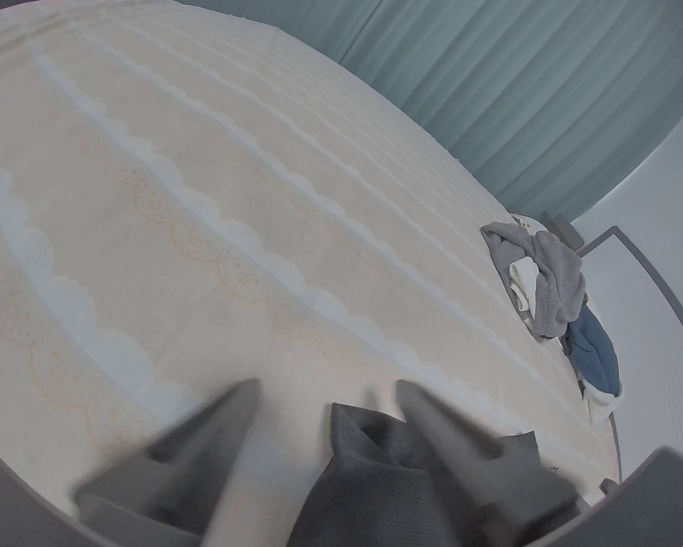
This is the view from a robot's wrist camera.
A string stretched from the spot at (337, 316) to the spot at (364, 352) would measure 2.3 cm.
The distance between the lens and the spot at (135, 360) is 6.4 cm.
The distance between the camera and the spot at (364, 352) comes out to 12.4 cm.
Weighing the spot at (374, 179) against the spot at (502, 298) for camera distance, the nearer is the spot at (374, 179).
